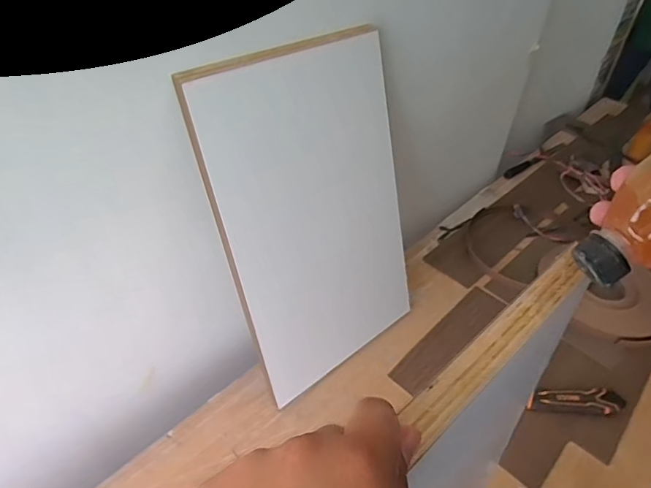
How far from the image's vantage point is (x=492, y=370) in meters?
0.270

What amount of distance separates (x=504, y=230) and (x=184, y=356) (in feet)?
2.614

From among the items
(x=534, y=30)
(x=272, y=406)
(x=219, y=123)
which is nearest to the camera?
(x=219, y=123)

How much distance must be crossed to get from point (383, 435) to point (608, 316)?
3.038ft

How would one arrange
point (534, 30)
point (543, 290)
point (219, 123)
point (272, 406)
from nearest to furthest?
1. point (543, 290)
2. point (219, 123)
3. point (272, 406)
4. point (534, 30)

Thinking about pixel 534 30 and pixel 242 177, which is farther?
pixel 534 30

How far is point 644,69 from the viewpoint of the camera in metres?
2.172

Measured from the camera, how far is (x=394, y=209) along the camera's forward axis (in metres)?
0.862

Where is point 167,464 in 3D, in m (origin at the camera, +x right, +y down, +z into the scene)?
(-0.240, 0.336, 0.732)

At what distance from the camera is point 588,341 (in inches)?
37.57

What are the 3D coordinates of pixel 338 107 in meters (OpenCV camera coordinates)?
(0.020, -0.208, 0.729)

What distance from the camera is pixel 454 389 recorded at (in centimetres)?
25.6

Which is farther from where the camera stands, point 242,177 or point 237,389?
point 237,389

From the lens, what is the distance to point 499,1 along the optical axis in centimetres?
118.7

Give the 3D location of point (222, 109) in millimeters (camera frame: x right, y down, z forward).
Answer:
(-130, -169, 607)

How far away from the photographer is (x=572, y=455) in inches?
30.68

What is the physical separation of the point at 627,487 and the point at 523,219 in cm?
62.5

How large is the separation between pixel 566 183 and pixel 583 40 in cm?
51.6

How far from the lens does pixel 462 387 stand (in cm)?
25.8

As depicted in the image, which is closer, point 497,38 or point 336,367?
point 336,367

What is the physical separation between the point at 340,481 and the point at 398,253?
0.747 metres

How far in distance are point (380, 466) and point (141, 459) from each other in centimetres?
69.5

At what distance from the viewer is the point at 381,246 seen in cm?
87.0
